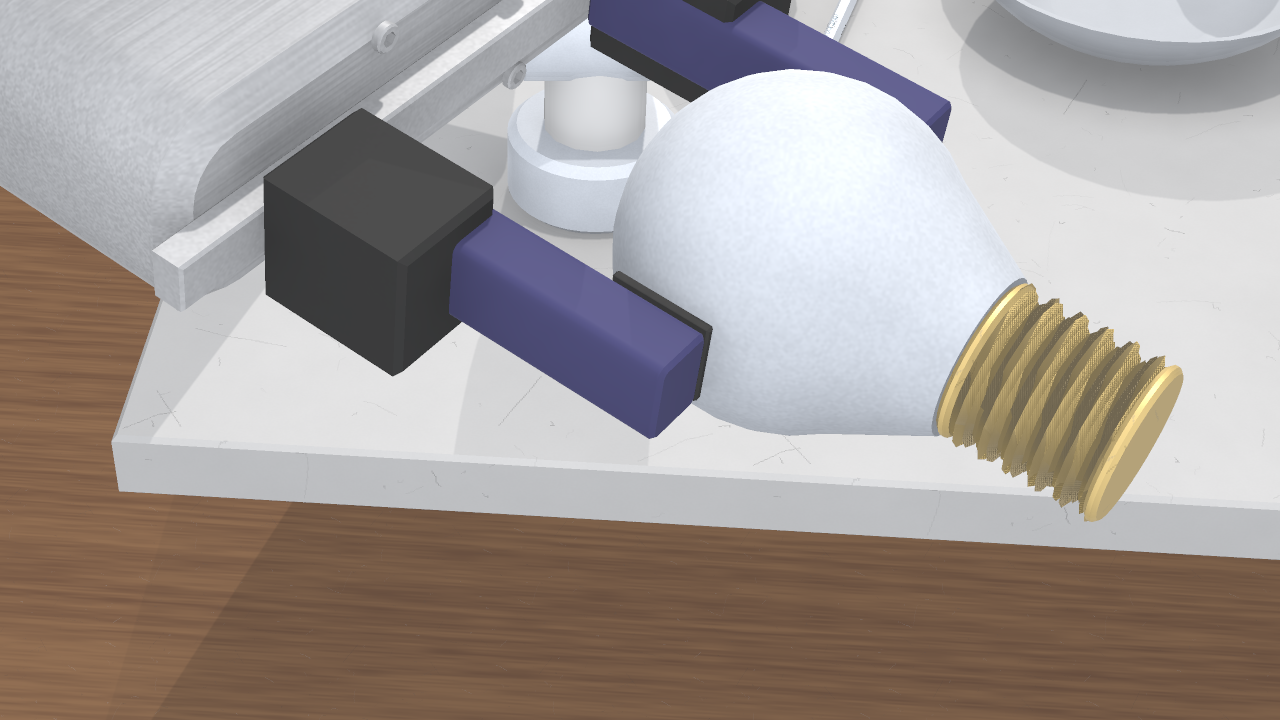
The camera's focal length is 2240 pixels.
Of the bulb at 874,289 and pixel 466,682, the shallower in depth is the bulb at 874,289.
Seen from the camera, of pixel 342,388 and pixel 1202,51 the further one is pixel 1202,51.
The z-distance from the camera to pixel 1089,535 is 864 millimetres.
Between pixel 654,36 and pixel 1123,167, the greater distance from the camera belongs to pixel 1123,167.
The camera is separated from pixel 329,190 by 314 millimetres.
